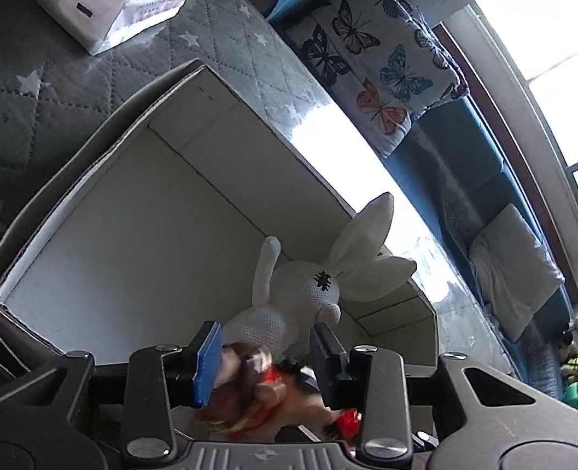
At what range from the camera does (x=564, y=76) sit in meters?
2.056

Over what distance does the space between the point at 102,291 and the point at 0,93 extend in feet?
0.446

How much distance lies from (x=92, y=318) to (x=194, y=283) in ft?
0.237

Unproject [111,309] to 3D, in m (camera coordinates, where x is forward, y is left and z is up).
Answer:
(0.190, 0.090, -0.038)

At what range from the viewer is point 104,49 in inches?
9.97

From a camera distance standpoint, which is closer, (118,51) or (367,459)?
(367,459)

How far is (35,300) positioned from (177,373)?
0.352 ft

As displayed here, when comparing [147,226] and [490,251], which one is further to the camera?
[490,251]

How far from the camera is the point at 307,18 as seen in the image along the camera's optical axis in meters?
1.363

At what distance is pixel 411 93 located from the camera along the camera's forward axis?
1.451 m

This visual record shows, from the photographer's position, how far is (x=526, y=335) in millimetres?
2023

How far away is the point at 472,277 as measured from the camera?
175.4cm

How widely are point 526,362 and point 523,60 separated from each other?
6.076ft

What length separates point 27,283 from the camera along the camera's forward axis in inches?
6.30

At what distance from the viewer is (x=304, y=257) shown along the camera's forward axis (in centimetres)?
30.9

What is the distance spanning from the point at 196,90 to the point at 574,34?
2.789 metres

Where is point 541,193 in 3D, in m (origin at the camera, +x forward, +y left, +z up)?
(2.133, -1.553, 0.250)

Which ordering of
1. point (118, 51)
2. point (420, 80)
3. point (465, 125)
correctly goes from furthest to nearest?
1. point (465, 125)
2. point (420, 80)
3. point (118, 51)

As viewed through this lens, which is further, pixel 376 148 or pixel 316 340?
pixel 376 148

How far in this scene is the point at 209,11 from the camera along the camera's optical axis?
0.397m

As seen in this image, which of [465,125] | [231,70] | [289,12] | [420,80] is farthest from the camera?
[465,125]

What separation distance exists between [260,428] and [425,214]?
5.025 ft

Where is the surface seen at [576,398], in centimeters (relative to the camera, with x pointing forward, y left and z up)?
(161.2, -152.9, -85.2)
